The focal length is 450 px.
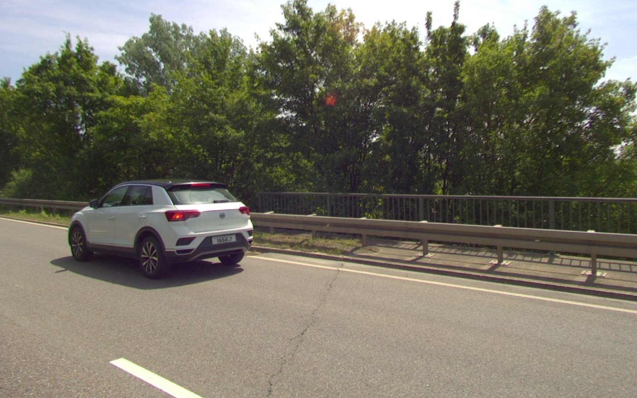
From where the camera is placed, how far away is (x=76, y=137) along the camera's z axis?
2503 centimetres

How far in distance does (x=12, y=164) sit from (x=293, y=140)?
97.9ft

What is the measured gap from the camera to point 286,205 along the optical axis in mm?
6412

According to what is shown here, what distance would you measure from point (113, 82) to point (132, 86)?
5426 mm

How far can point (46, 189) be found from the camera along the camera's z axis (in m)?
26.0

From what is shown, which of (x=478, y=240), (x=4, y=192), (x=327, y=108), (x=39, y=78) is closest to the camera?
(x=478, y=240)

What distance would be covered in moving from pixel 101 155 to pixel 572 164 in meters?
23.4

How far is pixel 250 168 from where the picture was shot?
1882 cm

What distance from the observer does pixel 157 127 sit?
19201 millimetres

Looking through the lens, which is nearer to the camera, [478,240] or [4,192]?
[478,240]

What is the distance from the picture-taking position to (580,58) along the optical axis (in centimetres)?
987

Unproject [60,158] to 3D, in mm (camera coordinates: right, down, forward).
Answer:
(-14920, -2287, 25520)

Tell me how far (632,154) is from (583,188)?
10.1 ft

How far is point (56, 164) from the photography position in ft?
85.0

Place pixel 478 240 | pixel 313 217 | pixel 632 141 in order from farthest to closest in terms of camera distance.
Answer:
pixel 632 141 > pixel 478 240 > pixel 313 217

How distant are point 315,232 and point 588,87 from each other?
716cm

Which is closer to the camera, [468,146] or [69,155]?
[468,146]

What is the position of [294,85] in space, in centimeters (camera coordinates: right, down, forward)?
(-74, -337, 1358)

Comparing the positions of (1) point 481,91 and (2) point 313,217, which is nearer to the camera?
(2) point 313,217

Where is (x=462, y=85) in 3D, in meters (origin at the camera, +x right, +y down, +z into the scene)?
(3.80, -2.90, 11.81)

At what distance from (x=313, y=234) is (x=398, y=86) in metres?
6.45

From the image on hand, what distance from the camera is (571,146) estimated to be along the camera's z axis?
404 inches

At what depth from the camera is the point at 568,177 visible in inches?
428
